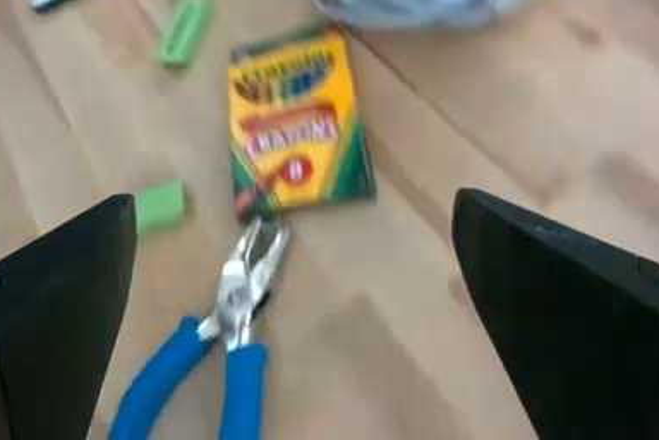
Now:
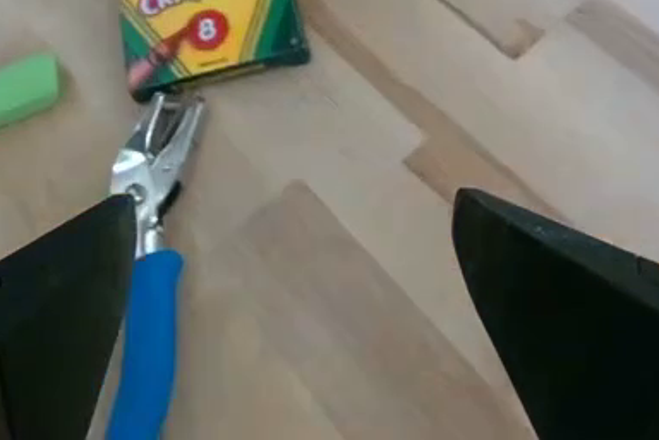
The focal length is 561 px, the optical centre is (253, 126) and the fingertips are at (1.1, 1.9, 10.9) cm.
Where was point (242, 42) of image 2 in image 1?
[322, 182]
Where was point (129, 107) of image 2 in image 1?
[235, 228]
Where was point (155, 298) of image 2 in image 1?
[245, 384]
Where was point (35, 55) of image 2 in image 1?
[168, 182]
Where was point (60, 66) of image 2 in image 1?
[186, 192]
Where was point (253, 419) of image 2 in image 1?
out of view
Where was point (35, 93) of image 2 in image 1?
[166, 212]
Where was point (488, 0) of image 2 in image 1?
[525, 154]
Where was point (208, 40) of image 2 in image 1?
[296, 179]
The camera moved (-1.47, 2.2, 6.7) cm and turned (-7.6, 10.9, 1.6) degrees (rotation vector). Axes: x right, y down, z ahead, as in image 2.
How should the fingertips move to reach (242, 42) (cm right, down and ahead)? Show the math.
Same point in image 1: (322, 182)
Lens distortion: small
Corrected for the turn = (322, 182) rotated by (7.6, -10.9, -1.6) degrees = (215, 107)
Parallax in y = 107 - 42 = 65 px
Pixels from centre = 107 - 126 = -19 px
Depth = (focal length · move down - pixels from centre · move ahead) / parallax = (561 · 2.2 - (-19) · 6.7) / 65 = (1234.2 - (-127.3)) / 65 = 1361.5 / 65 = 20.9 cm
Right of the camera = (x - centre x) · depth / focal length = (242 - 253) · 20.9 / 561 = -0.4 cm
Down from the camera = (y - centre y) · depth / focal length = (42 - 126) · 20.9 / 561 = -3.1 cm
Offset = (right, down, depth) - fingertips = (-0.4, -3.1, 20.9) - (1.1, 1.9, 10.9) = (-1.5, -5.0, 10.0) cm
Between the fingers? no
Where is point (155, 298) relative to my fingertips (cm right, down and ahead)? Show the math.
Same point in image 1: (245, 384)
Lens distortion: small
Corrected for the turn = (245, 384) rotated by (7.6, -10.9, -1.6) degrees = (146, 304)
Parallax in x = 146 - 155 = -9 px, too small to triangulate
Depth ≈ 18.4 cm
Right of the camera = (x - centre x) · depth / focal length = (155 - 253) · 18.4 / 561 = -3.2 cm
Down from the camera = (y - centre y) · depth / focal length = (298 - 126) · 18.4 / 561 = 5.6 cm
Offset = (right, down, depth) - fingertips = (-3.2, 5.6, 18.4) - (1.1, 1.9, 10.9) = (-4.3, 3.7, 7.5) cm
Between the fingers? no
